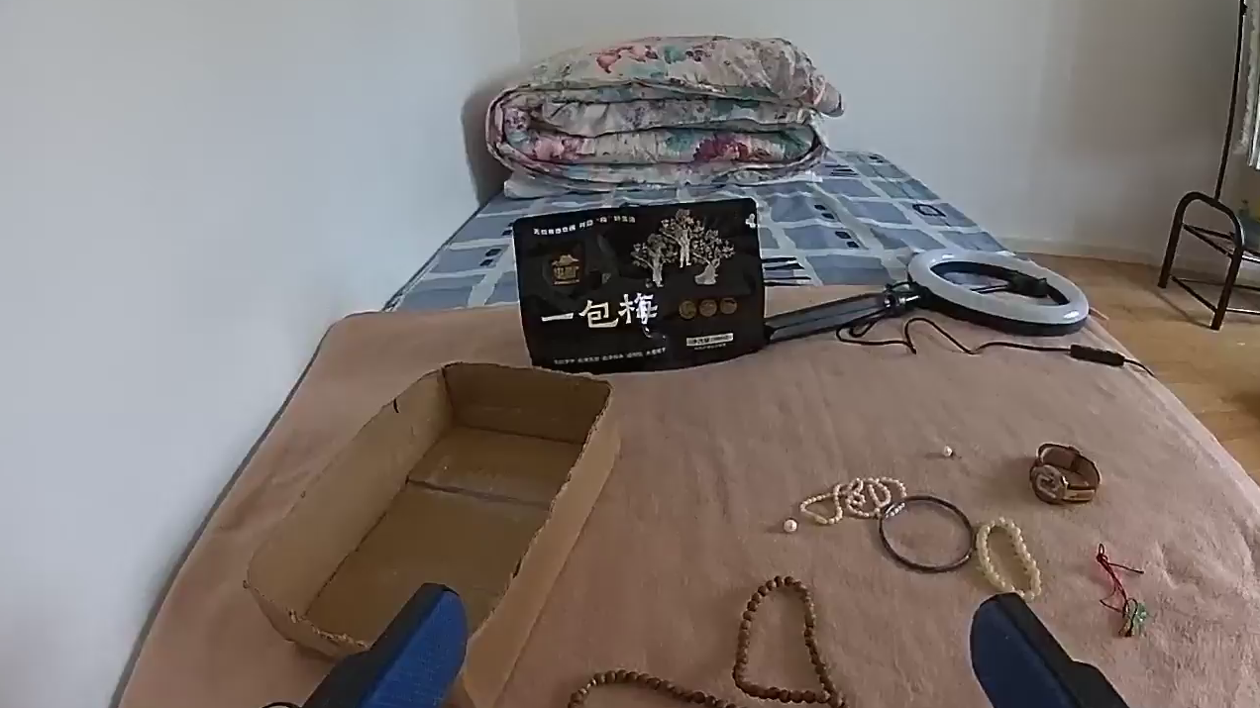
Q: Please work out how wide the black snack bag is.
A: About 157 mm.
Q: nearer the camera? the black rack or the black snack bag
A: The black snack bag.
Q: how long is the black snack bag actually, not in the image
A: About 234 mm.
